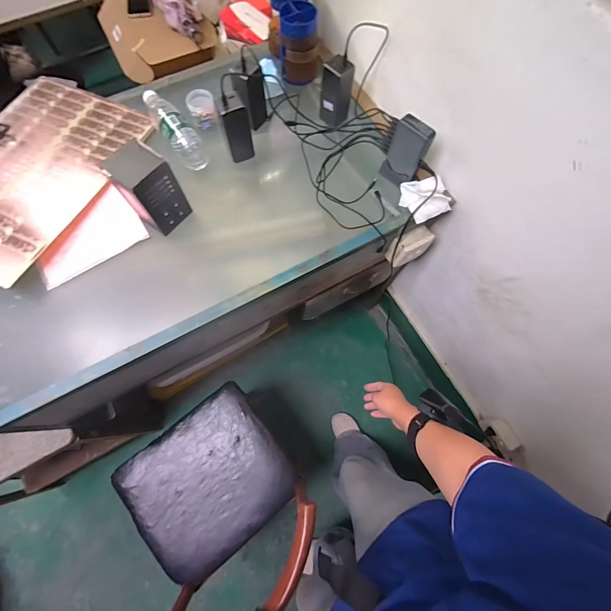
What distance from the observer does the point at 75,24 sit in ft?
5.741

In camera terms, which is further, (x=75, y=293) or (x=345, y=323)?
(x=345, y=323)

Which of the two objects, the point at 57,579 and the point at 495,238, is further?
the point at 57,579

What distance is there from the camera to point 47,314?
24.46 inches

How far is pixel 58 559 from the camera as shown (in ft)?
3.537

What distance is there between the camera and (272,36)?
0.789 metres

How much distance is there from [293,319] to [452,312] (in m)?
0.597

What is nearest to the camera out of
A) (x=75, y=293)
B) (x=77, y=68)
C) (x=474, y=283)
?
(x=75, y=293)

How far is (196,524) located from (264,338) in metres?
0.635

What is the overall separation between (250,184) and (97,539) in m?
1.328

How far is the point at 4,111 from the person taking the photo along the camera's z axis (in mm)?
755

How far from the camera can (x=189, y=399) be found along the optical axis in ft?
4.127

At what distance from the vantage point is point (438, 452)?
16.79 inches

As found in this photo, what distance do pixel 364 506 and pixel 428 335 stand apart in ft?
2.069

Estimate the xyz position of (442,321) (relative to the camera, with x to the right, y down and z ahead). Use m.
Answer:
(0.420, 0.048, 0.974)

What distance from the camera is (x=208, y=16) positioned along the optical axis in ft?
3.209

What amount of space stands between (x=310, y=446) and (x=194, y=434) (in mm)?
506

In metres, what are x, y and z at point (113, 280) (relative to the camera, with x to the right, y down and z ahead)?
(-0.424, -0.056, 0.694)

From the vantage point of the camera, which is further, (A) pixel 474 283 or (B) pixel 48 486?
(B) pixel 48 486

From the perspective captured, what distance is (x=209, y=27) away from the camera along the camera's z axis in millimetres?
985

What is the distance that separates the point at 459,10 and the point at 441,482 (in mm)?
700

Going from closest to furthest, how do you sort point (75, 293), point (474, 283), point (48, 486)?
point (75, 293) < point (474, 283) < point (48, 486)

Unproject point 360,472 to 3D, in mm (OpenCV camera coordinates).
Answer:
(126, 381, 721)
